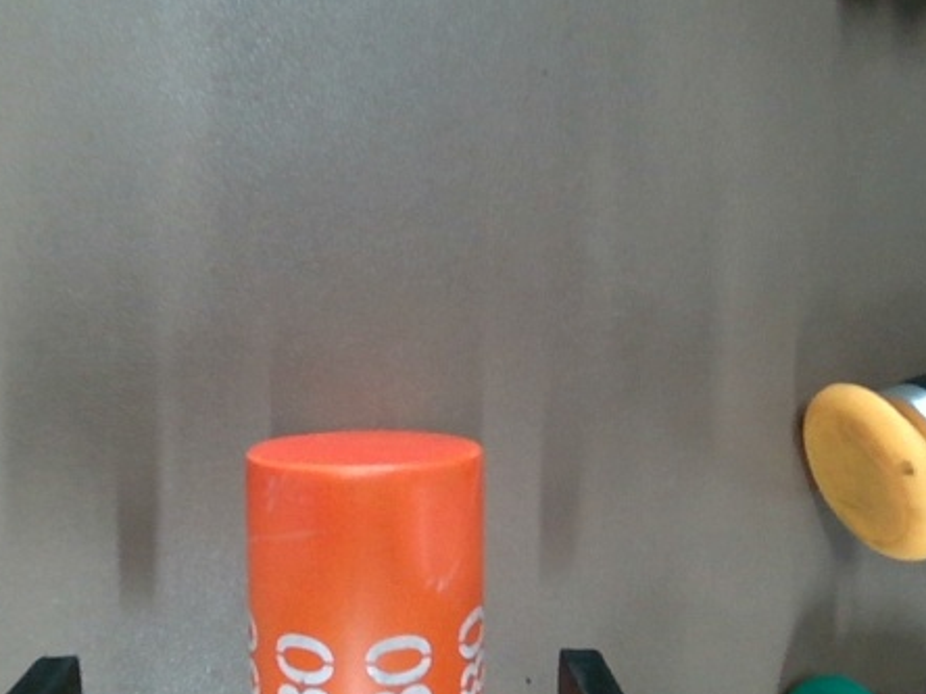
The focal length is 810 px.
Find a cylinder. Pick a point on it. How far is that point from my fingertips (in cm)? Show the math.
Where the fingertips would meet: at (325, 672), depth ≈ 16.4 cm
Cylinder: at (366, 519), depth ≈ 13.3 cm
Ahead = object depth - fingertip depth = 13.3 - 16.4 = -3.1 cm
Right of the fingertips ≈ 0.9 cm
Down from the fingertips ≈ -3.7 cm
Straight-line distance = √(ahead² + right² + down²) = √((-3.1)² + 0.9² + (-3.7)²) = 4.9 cm
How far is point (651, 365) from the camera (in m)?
0.182
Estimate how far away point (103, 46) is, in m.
0.171
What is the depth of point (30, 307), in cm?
17.3
